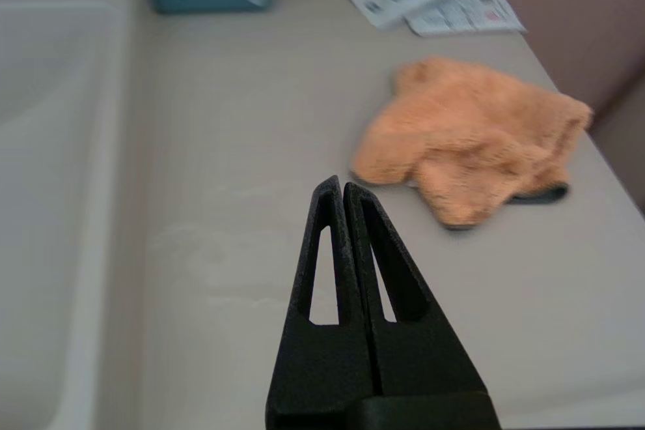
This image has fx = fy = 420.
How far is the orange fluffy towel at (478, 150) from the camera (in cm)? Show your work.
Real span ≈ 14.9 cm
Endpoints: (378, 115), (567, 183)
Apparent span = √((567 − 378)² + (183 − 115)²) = 201 px
Distance from the camera = focal length × real span / apparent span = 420 × 14.9 / 201 = 31.1 cm
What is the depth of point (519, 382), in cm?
25.3
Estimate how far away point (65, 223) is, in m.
0.307
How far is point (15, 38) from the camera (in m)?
0.307
